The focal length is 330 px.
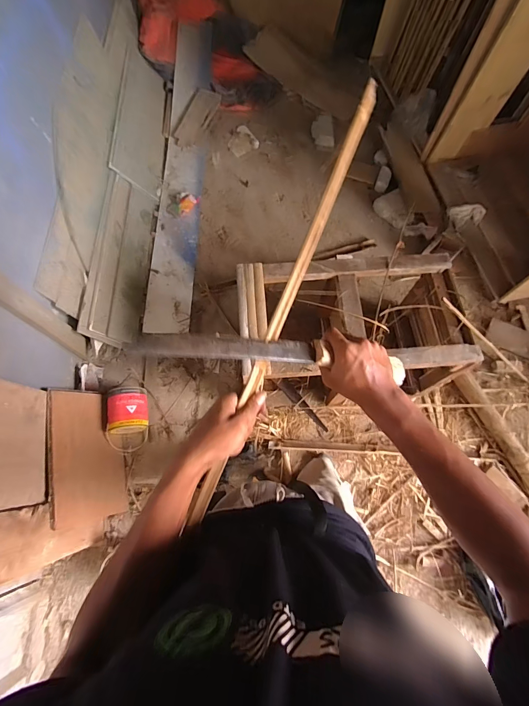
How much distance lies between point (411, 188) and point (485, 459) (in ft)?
4.549

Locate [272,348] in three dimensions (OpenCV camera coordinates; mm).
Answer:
(11, -6, 448)

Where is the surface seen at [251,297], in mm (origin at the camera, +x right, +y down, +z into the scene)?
(-45, -186, 1122)

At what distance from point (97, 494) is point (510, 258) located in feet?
7.799

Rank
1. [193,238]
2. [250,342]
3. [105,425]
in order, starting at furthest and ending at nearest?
[193,238], [105,425], [250,342]

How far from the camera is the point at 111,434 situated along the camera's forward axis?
1.334 meters

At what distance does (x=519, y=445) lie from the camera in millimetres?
1368

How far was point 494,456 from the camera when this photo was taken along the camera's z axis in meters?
1.379

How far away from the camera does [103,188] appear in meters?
1.570

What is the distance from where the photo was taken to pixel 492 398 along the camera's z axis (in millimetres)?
1506

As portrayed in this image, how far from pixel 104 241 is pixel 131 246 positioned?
0.142m

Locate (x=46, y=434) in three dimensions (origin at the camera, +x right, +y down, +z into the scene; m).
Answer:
(-0.750, 0.281, 1.148)

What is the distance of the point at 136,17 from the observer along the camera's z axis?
2.034 meters

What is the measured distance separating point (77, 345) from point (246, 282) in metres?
0.811

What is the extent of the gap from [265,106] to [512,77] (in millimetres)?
1299

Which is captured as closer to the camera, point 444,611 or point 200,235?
point 444,611

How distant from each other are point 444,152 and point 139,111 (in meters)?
1.720

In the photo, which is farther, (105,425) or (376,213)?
(376,213)

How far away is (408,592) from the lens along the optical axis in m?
1.284

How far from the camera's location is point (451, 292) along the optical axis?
1177 millimetres

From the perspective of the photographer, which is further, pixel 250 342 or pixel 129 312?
pixel 129 312

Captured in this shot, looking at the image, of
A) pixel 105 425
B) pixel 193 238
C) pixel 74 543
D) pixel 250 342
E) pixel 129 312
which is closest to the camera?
pixel 250 342

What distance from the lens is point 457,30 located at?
62.38 inches
